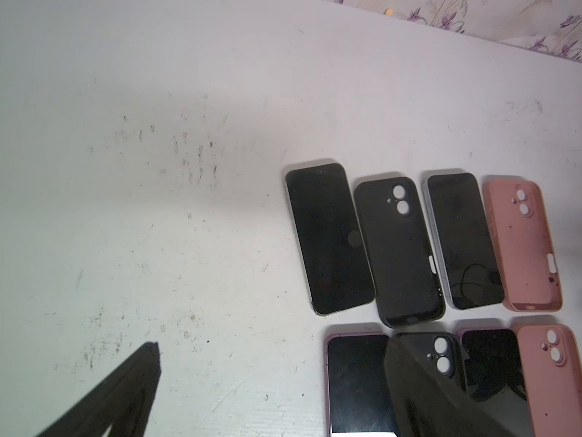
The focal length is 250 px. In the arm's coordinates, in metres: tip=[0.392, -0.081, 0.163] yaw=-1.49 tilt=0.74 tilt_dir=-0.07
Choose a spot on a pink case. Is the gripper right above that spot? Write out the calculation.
Pink case: at (555, 387)
Spot straight below the gripper: (254, 312)
Gap right in the picture: about 0.336 m
Gap up in the picture: about -0.080 m
Picture right, in the arm's axes = (cos(yaw), sin(yaw)) = (cos(-1.49), sin(-1.49)) = (0.081, -0.997)
Picture up, in the arm's axes = (-sin(yaw), cos(yaw)) = (0.997, 0.081)
Move = gap right * picture right + gap up * picture up = 0.336 * (0.081, -0.997) + (-0.080) * (0.997, 0.081) = (-0.053, -0.341) m
Target = tip + move = (0.392, -0.081) + (-0.053, -0.341) = (0.339, -0.422) m
Length of the move = sqrt((-0.053)^2 + (-0.341)^2) = 0.345 m
Lined up (within 0.02 m)? 0.345 >= 0.02, so no
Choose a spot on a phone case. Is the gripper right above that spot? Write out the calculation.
Phone case: at (521, 240)
Spot straight below the gripper: (254, 312)
Gap right in the picture: about 0.334 m
Gap up in the picture: about 0.074 m
Picture right, in the arm's axes = (cos(yaw), sin(yaw)) = (cos(-1.49), sin(-1.49)) = (0.081, -0.997)
Picture up, in the arm's axes = (-sin(yaw), cos(yaw)) = (0.997, 0.081)
Move = gap right * picture right + gap up * picture up = 0.334 * (0.081, -0.997) + 0.074 * (0.997, 0.081) = (0.101, -0.327) m
Target = tip + move = (0.392, -0.081) + (0.101, -0.327) = (0.493, -0.408) m
Length of the move = sqrt(0.101^2 + (-0.327)^2) = 0.342 m
Lined up (within 0.02 m)? 0.342 >= 0.02, so no
